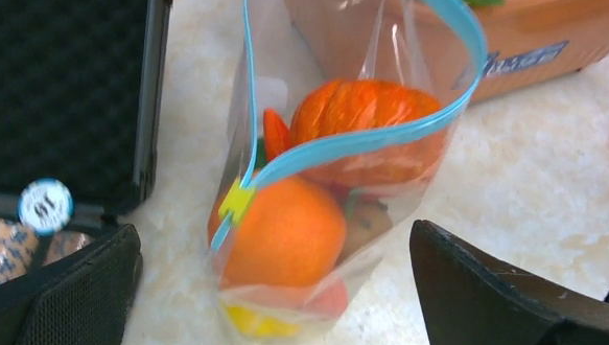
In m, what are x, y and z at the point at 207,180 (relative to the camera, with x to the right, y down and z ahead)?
(-0.091, 0.007, 0.417)

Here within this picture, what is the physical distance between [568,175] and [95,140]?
1.451 ft

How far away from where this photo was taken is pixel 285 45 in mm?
500

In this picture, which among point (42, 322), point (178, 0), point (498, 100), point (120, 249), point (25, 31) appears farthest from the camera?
point (178, 0)

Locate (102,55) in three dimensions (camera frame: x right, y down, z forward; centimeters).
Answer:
(-15.5, -9.0, 33.7)

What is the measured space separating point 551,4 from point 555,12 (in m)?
0.025

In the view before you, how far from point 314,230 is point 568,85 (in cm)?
44.6

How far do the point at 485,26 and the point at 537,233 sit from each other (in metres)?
0.199

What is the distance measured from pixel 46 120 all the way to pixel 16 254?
0.107 m

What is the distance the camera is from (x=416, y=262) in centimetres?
14.5

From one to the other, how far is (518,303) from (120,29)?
0.333 metres

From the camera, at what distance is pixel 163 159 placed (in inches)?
16.70

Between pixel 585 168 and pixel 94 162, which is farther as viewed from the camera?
pixel 585 168

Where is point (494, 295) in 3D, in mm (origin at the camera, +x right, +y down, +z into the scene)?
(39, 25, 94)

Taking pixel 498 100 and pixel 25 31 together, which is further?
pixel 498 100

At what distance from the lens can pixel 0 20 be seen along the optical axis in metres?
0.331

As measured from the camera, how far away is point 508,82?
0.458 m

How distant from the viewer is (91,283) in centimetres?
10.4

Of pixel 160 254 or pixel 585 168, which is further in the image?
pixel 585 168

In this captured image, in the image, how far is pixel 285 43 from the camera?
0.500 metres

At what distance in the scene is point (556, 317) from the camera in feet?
0.253

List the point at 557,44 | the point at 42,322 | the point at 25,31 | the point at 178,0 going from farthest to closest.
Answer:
the point at 178,0, the point at 557,44, the point at 25,31, the point at 42,322

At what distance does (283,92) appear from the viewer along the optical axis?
479 mm
